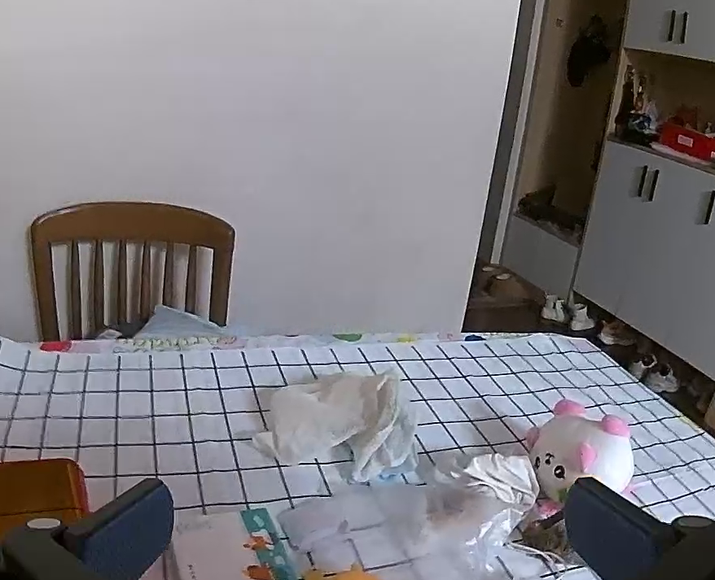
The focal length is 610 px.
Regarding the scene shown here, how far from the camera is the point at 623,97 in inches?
104.56

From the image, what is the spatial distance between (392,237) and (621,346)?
1.703 metres

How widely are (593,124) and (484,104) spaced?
1.825 metres

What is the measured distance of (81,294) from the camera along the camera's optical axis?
1.289 m

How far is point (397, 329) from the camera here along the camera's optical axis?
1.703 m

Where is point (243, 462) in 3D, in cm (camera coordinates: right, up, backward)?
(-10.8, -16.1, -55.3)

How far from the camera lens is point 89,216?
3.908 ft

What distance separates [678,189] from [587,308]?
84.3 centimetres

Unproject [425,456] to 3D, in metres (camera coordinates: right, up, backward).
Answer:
(0.069, -0.168, -0.599)

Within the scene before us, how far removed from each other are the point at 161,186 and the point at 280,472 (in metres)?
0.943

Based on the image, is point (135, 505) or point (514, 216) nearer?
point (135, 505)

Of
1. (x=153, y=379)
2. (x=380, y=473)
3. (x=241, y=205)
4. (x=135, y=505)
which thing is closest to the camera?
(x=135, y=505)

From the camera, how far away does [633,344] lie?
2727 mm

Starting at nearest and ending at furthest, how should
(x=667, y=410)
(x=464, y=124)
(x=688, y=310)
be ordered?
1. (x=667, y=410)
2. (x=464, y=124)
3. (x=688, y=310)

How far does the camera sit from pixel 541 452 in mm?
551

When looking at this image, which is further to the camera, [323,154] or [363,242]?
[363,242]

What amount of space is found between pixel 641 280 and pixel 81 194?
2.307 m

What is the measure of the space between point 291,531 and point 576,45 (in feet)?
11.059

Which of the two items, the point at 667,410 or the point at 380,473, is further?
the point at 667,410

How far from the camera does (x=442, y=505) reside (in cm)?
49.3

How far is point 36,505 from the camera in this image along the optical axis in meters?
0.422

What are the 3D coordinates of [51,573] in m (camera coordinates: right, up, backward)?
(-0.045, -0.040, -0.074)

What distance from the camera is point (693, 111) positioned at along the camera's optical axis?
98.92 inches
